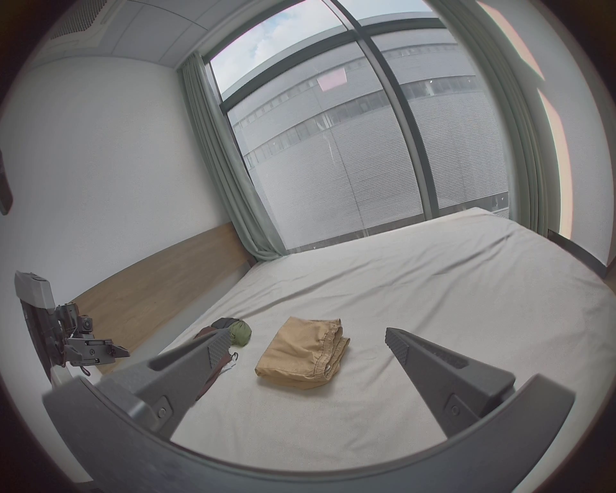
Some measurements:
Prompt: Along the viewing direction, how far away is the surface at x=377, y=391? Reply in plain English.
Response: The camera is separated from the surface at x=377, y=391 by 278 mm.

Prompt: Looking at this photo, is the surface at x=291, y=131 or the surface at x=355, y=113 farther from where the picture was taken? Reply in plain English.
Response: Of the surface at x=291, y=131 and the surface at x=355, y=113, the one farther from the camera is the surface at x=291, y=131.

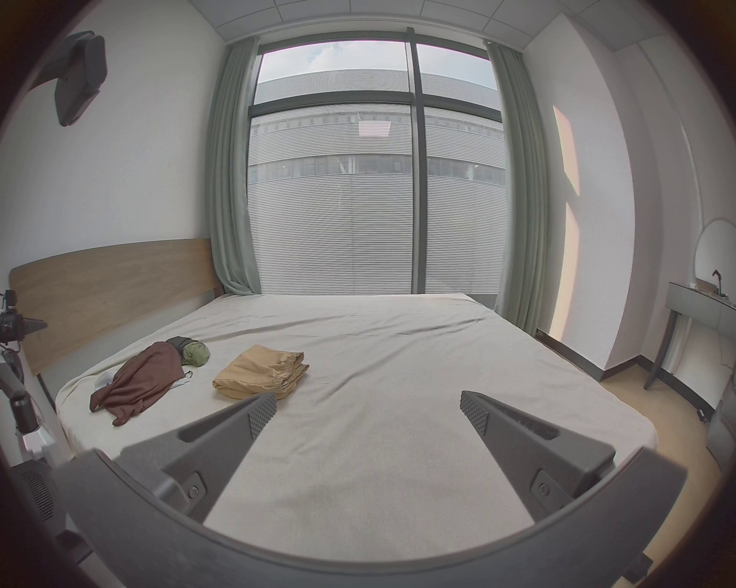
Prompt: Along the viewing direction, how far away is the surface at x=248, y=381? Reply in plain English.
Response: The camera is separated from the surface at x=248, y=381 by 462 mm.

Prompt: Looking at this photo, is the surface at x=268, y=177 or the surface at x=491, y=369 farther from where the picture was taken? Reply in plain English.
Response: Of the surface at x=268, y=177 and the surface at x=491, y=369, the one farther from the camera is the surface at x=268, y=177.

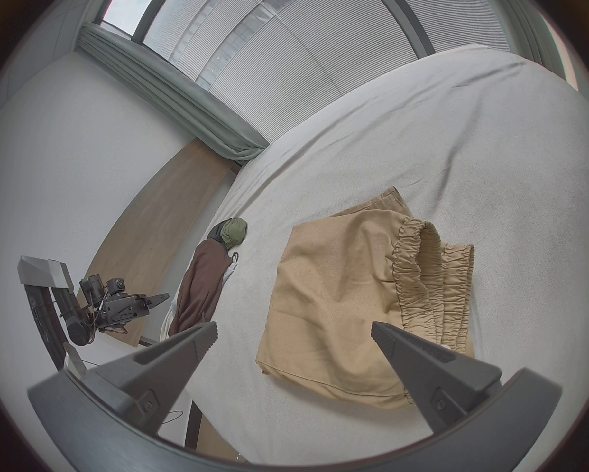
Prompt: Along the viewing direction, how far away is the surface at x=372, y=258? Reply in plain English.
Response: The camera is separated from the surface at x=372, y=258 by 182 mm.

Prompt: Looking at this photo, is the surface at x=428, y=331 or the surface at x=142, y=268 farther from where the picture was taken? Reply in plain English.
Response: Of the surface at x=428, y=331 and the surface at x=142, y=268, the one farther from the camera is the surface at x=142, y=268.

